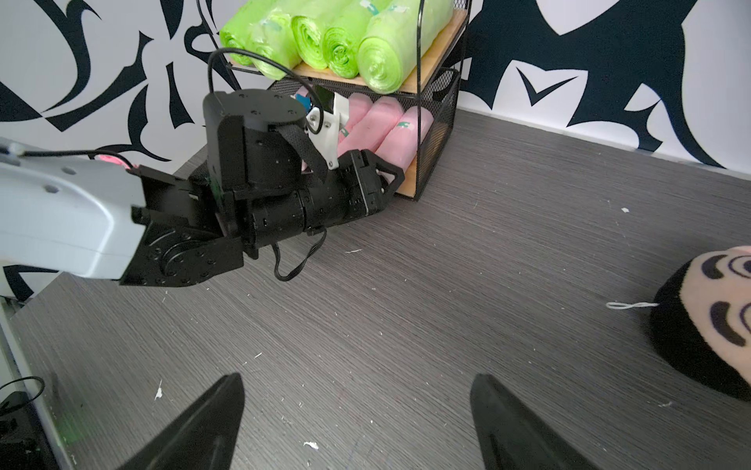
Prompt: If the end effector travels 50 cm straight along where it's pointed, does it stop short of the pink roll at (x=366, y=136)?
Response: No

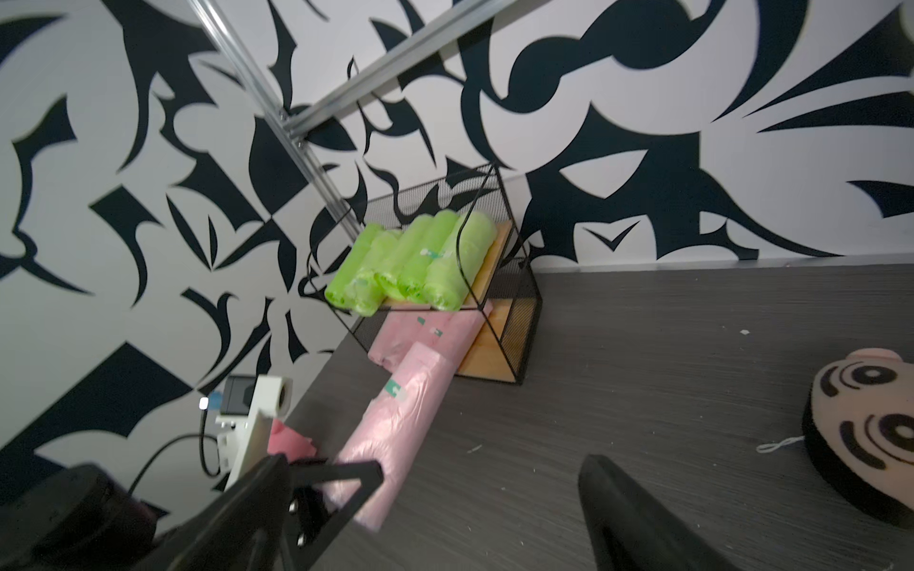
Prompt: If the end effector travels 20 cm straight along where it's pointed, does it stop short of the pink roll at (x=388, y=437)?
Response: No

